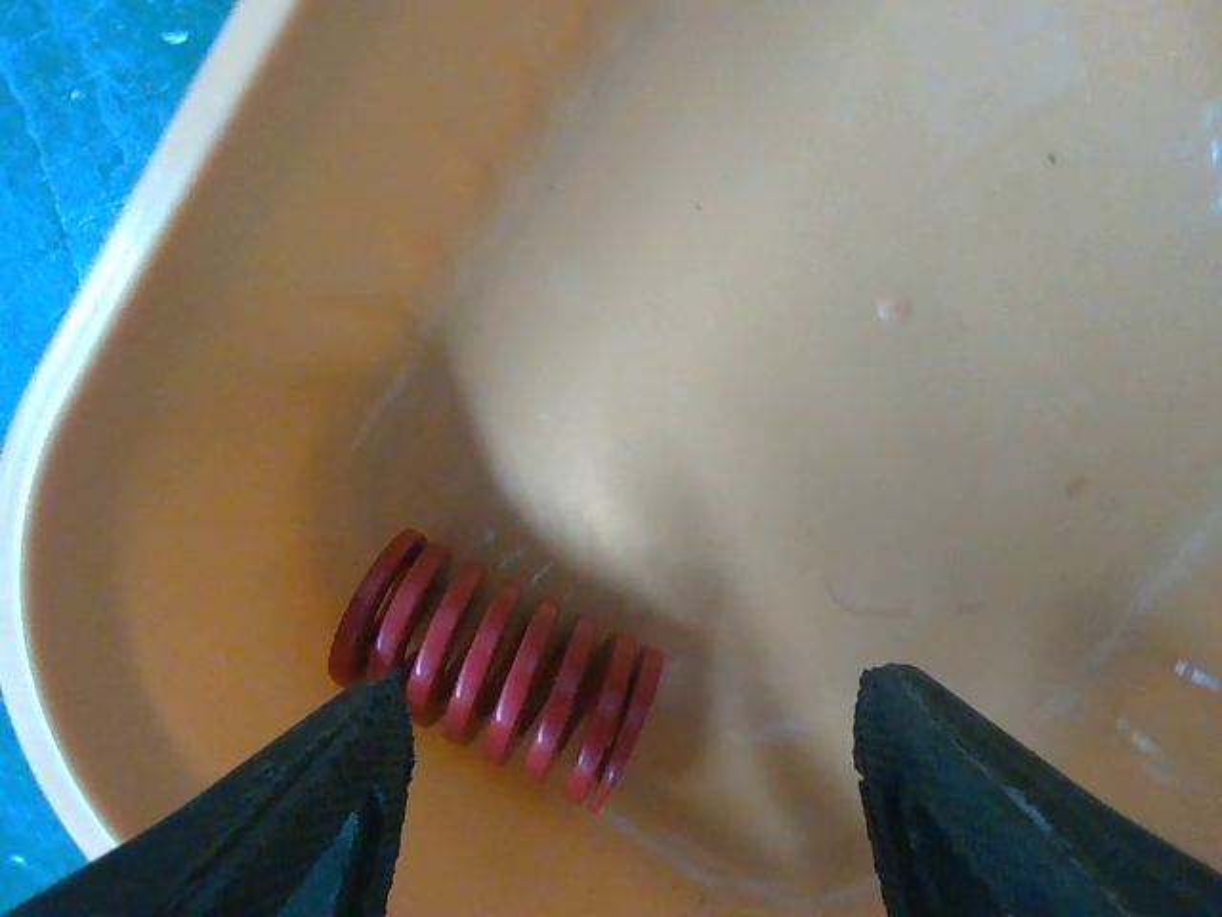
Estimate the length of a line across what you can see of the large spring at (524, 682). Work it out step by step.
Real size ≈ 5.6 cm
Edges: (351, 598), (638, 737)
Size in the image = √((638 − 351)² + (737 − 598)²) = 319 px
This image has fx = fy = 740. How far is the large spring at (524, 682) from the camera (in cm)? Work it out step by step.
Depth = focal length × real size / size in the image = 740 × 5.6 / 319 = 13.0 cm
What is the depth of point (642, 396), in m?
0.139
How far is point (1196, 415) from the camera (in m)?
0.127
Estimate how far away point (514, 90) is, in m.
0.127
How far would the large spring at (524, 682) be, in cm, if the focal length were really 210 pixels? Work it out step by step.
Depth = focal length × real size / size in the image = 210 × 5.6 / 319 = 3.7 cm
